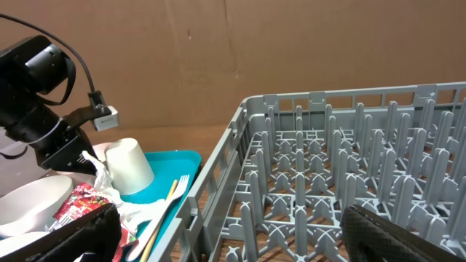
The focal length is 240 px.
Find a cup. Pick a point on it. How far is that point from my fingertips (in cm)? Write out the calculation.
Where the fingertips would meet: at (230, 216), depth ≈ 9.5 cm
Cup: at (128, 166), depth ≈ 40.6 cm
Forward = object depth - fingertip depth = 40.6 - 9.5 = 31.1 cm
Right of the fingertips ≈ -17.6 cm
Down from the fingertips ≈ 2.8 cm
Distance = sqrt(forward^2 + right^2 + down^2) = sqrt(31.1^2 + (-17.6)^2 + 2.8^2) = 35.8 cm
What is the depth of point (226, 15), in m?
0.533
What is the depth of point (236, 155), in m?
0.370
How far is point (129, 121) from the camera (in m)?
0.720
